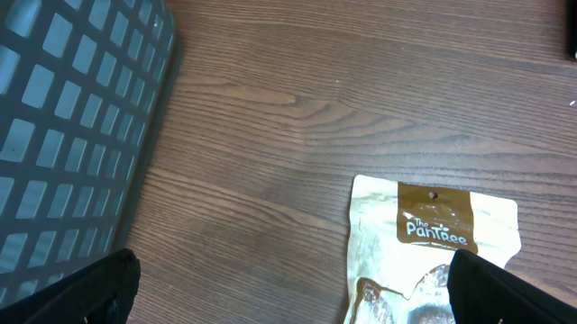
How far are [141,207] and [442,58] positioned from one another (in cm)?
37.9

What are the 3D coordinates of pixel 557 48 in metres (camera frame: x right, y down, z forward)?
(0.280, -0.121, 0.304)

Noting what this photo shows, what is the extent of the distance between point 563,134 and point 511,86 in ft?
0.218

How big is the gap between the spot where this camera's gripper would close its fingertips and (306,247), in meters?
0.216

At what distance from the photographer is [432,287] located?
278mm

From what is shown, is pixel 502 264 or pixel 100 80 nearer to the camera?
pixel 100 80

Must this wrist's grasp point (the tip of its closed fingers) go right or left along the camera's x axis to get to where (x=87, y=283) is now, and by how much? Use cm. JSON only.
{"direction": "left", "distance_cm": 4.9}

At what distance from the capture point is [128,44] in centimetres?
25.7

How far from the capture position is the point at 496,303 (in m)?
0.069

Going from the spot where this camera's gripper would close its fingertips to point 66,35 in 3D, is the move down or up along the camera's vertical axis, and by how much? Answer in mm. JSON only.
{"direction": "up", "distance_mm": 120}

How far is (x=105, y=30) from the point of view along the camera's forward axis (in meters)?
0.229

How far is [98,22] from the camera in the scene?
0.220 metres

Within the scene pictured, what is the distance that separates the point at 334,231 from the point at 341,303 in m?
0.070

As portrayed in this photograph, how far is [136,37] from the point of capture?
0.266m

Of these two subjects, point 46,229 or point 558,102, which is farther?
point 558,102

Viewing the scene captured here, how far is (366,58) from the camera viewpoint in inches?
13.11

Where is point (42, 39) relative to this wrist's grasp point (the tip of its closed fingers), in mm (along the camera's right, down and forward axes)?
(-153, -111, 85)

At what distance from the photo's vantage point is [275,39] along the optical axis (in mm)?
355

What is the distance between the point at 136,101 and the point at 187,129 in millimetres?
74

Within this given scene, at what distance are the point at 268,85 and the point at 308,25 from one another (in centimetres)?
8.9

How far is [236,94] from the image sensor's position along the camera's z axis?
349 millimetres

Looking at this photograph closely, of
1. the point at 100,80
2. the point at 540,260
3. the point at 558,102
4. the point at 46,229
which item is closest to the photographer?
the point at 46,229

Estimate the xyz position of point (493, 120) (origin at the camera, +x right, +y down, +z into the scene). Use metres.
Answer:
(0.211, -0.045, 0.300)

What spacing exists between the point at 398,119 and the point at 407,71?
2.23 inches

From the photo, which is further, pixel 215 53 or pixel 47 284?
pixel 215 53

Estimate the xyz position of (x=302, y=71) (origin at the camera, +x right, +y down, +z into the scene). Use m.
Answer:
(0.015, -0.108, 0.342)

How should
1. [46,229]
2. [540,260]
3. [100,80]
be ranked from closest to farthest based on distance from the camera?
[46,229], [100,80], [540,260]
